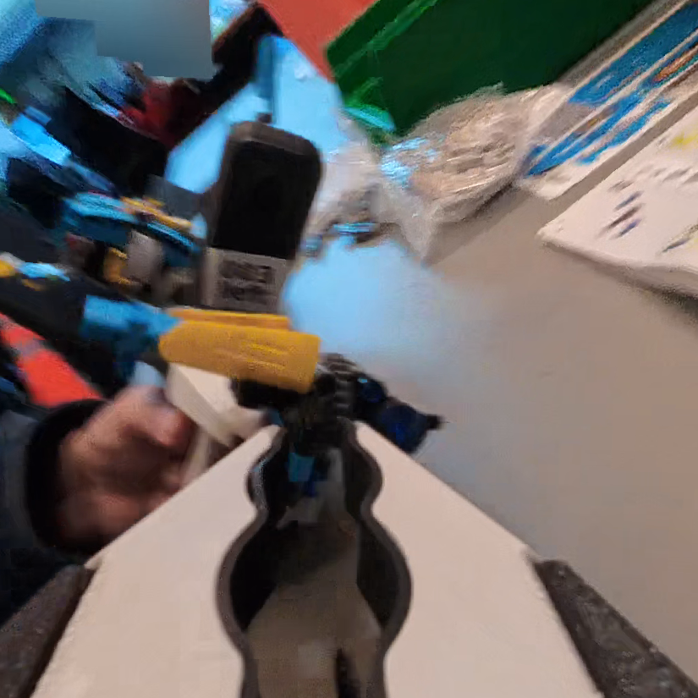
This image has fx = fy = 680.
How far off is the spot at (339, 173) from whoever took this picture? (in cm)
68.8 centimeters

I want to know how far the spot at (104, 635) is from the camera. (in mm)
76 millimeters

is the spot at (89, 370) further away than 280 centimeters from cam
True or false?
false

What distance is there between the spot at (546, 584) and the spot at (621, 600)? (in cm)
14.2 centimeters

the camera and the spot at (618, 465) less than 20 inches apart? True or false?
true

